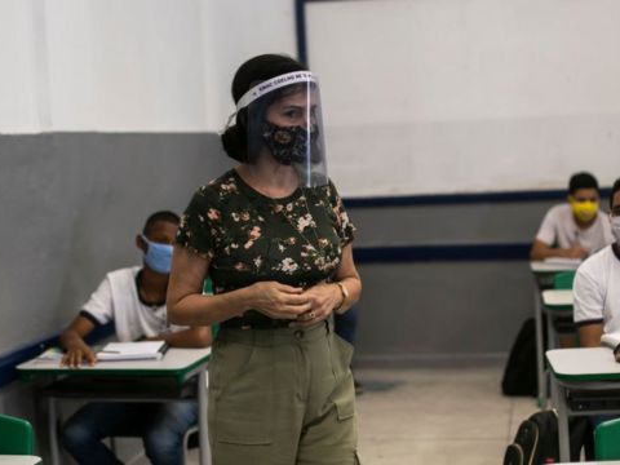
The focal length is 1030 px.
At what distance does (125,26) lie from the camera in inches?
195

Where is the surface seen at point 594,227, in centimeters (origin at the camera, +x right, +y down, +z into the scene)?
(165, -3, 596)

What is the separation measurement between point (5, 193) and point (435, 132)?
11.9 feet

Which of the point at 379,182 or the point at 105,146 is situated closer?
the point at 105,146

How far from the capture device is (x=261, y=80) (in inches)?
87.7

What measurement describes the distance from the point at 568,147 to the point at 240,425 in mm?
4863

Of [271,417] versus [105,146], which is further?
[105,146]

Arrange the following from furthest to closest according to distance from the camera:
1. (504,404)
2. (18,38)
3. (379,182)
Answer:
(379,182), (504,404), (18,38)

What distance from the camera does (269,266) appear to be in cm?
220

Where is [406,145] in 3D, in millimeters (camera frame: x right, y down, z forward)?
(637, -577, 6828)

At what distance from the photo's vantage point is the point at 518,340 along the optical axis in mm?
5952

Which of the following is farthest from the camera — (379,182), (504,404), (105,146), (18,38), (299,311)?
(379,182)

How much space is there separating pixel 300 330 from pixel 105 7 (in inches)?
116

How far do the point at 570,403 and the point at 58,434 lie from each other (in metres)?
1.91

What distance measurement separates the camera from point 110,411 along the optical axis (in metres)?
3.89

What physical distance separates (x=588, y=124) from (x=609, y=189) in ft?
1.44

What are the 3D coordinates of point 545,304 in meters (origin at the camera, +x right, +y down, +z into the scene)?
(1.06, 0.32, 4.63)

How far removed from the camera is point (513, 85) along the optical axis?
665 centimetres

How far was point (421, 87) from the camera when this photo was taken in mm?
6771

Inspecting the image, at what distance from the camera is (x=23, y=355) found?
12.6 ft

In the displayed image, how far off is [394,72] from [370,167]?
64cm

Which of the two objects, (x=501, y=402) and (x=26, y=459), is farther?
(x=501, y=402)

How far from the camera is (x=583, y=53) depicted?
6566 mm
